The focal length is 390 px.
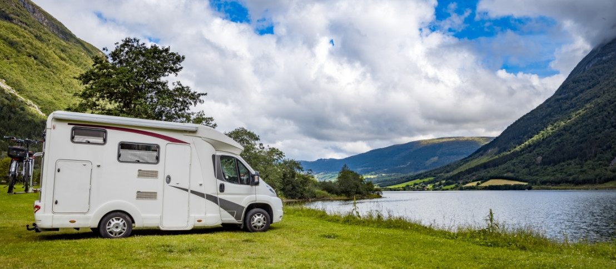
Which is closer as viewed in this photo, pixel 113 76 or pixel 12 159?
pixel 12 159

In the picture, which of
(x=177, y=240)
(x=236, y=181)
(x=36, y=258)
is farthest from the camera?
(x=236, y=181)

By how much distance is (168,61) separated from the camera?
101 ft

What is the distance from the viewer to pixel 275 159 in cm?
6431

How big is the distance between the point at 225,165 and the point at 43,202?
535 centimetres

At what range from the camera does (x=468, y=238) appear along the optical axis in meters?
13.7

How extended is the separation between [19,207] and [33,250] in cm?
1822

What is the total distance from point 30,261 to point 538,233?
50.0 ft

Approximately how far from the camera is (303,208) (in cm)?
2744

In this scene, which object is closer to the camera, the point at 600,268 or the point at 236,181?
the point at 600,268

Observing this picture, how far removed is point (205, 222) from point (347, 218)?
8.95 m

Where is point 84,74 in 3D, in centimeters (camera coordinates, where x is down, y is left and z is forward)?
(-464, 1734, 3022)

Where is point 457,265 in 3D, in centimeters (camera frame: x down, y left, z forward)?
(299, -340, 885)

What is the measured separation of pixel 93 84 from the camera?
29234 millimetres

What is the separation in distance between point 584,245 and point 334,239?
8.35 m

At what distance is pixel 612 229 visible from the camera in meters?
29.0

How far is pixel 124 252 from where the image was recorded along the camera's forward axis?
30.3 ft

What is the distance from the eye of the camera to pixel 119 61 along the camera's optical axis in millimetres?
29953

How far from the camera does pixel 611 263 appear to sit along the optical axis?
9492 millimetres

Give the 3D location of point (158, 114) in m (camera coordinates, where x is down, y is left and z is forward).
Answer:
(-1.50, 11.32, 29.50)

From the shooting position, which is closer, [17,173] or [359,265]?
[359,265]

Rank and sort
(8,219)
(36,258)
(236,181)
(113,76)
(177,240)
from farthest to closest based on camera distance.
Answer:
(113,76) > (8,219) > (236,181) > (177,240) > (36,258)

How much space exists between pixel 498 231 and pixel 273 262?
10881 mm
